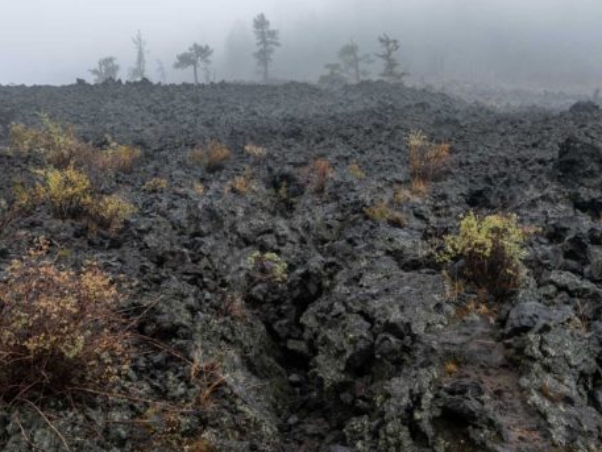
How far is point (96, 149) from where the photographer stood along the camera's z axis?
12463 mm

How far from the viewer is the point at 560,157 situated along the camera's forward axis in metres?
10.4

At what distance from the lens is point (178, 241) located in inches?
276

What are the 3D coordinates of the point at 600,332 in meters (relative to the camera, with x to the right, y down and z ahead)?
(3.02, 1.08, 5.14)

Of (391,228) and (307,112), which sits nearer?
(391,228)

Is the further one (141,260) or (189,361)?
(141,260)

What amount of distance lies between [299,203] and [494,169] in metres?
4.60

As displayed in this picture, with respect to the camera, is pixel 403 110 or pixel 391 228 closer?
pixel 391 228

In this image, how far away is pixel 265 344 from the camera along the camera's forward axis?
593 cm

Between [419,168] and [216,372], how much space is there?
7742 mm

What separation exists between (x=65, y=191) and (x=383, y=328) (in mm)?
4927

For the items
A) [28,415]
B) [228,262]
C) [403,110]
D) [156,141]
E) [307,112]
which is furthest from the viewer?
[307,112]

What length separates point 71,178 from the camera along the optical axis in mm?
7571

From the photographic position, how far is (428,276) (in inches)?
245

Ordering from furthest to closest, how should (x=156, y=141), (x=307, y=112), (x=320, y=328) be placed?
(x=307, y=112)
(x=156, y=141)
(x=320, y=328)

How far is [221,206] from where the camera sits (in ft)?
28.6

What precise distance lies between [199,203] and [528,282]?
16.7 feet

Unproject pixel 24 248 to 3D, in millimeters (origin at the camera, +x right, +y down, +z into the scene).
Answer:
(-3245, 261, 5986)

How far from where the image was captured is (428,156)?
11.8 metres

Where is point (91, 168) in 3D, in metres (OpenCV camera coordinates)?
(-4.07, -1.13, 9.89)

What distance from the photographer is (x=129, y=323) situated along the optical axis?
4.92 meters

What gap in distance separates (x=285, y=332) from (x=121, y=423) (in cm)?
245

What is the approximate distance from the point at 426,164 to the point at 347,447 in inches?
313
